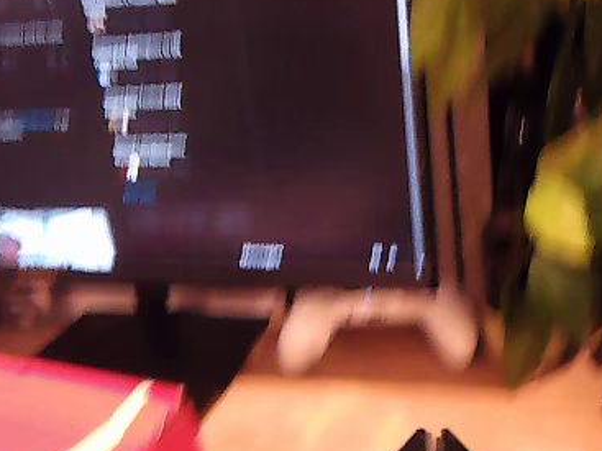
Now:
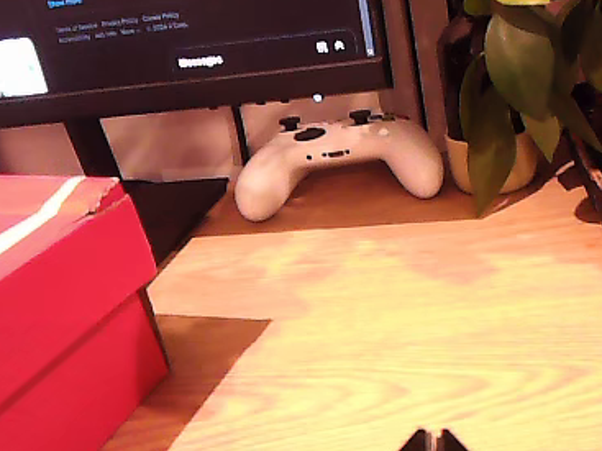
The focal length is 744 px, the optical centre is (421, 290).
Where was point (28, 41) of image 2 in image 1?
[103, 211]
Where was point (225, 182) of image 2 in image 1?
[266, 323]
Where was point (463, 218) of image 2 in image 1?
[495, 391]
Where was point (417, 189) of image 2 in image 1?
[451, 359]
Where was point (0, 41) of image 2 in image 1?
[77, 208]
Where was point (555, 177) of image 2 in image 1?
[585, 357]
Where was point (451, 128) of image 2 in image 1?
[489, 299]
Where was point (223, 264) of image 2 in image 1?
[263, 420]
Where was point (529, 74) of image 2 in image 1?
[568, 302]
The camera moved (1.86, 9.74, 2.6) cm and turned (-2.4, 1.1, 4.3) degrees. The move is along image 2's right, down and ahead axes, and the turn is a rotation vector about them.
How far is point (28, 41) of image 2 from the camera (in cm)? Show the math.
Same point in image 1: (103, 211)
Lens distortion: small
With the camera's turn undone = (103, 211) rotated by (2.4, -1.1, -4.3) degrees = (78, 204)
Parallax in y = 204 - 41 = 163 px
Pixels from centre = 204 - 290 = -86 px
Depth = (focal length × move down - pixels from centre × move ahead) / parallax = (744 × 9.74 - (-86) × 2.6) / 163 = (7246.56 - (-223.6)) / 163 = 7470.16 / 163 = 45.8 cm
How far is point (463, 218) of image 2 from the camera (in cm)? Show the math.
Same point in image 1: (495, 391)
Lens distortion: small
With the camera's turn undone = (495, 391) rotated by (2.4, -1.1, -4.3) degrees = (486, 354)
Parallax in y = 354 - 218 = 136 px
Pixels from centre = 354 - 290 = 64 px
Depth = (focal length × move down - pixels from centre × move ahead) / parallax = (744 × 9.74 - 64 × 2.6) / 136 = (7246.56 - 166.4) / 136 = 7080.16 / 136 = 52.1 cm
